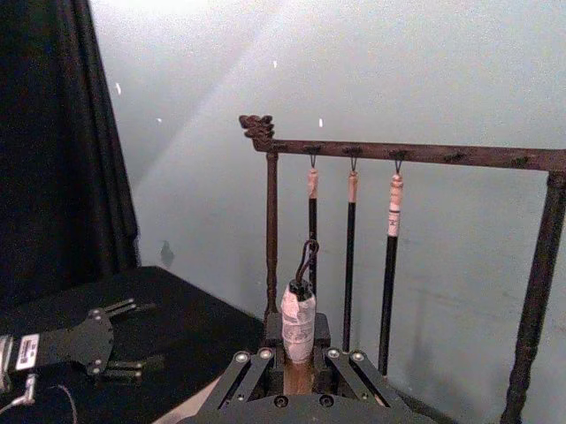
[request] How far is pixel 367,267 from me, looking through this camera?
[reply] 46.5 cm.
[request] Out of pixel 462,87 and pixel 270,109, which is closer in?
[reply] Pixel 462,87.
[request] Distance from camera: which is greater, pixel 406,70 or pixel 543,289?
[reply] Pixel 406,70.
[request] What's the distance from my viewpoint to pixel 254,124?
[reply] 37.9 cm.
